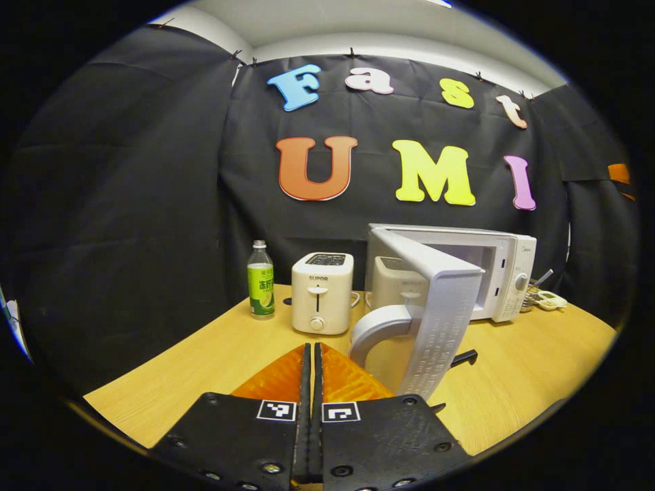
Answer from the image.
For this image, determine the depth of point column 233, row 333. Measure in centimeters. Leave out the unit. 39.3
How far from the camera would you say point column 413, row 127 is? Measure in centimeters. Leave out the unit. 74.7
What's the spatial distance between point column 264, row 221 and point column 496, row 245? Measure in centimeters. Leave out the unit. 74.7
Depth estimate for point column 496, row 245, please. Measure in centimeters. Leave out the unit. 39.7
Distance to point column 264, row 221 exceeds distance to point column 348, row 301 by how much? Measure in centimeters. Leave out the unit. 35.8
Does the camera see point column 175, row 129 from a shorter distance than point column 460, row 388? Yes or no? No.
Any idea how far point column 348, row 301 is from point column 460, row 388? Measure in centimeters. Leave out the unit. 29.4
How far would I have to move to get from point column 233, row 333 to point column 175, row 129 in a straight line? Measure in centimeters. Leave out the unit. 78.4
